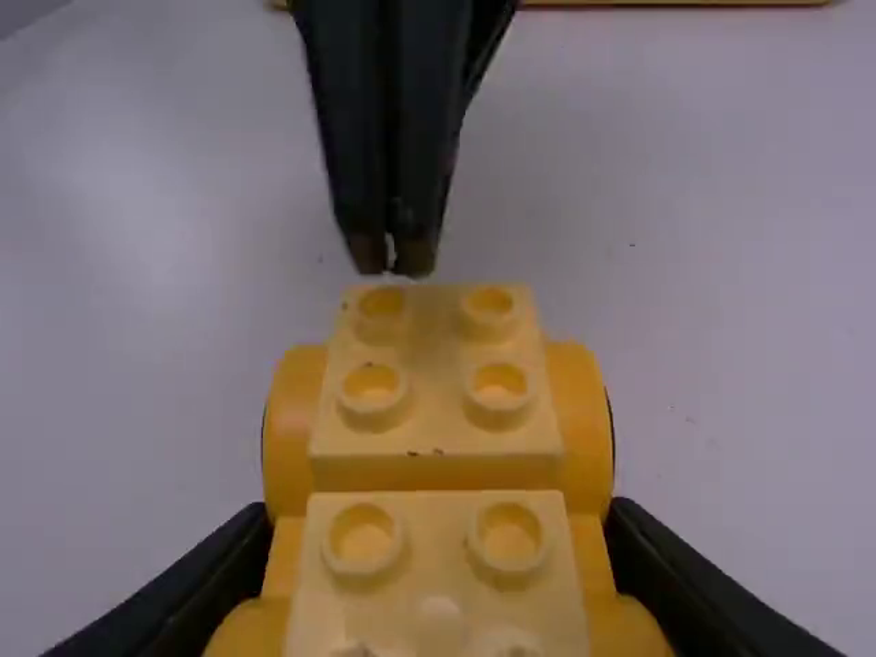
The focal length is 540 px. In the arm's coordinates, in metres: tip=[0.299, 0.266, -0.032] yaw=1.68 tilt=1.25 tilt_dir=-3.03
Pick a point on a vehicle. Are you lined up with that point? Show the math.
Vehicle: at (438, 445)
Going straight down, the gripper lands at: (443, 531)
Offset right in the picture ≈ 0.000 m
Offset up in the picture ≈ -0.002 m
Picture right, in the arm's axes = (cos(yaw), sin(yaw)) = (cos(1.68), sin(1.68)) = (-0.109, 0.994)
Picture up, in the arm's axes = (-sin(yaw), cos(yaw)) = (-0.994, -0.109)
Move = offset right × picture right + offset up × picture up = 0.000 × (-0.109, 0.994) + (-0.002) × (-0.994, -0.109) = (0.002, 0.000) m
Goal = tip + move = (0.299, 0.266) + (0.002, 0.000) = (0.301, 0.266) m
Length of the move = √(0.002² + 0.000²) = 0.002 m
Lined up (within 0.02 m)? 0.002 < 0.02, so yes
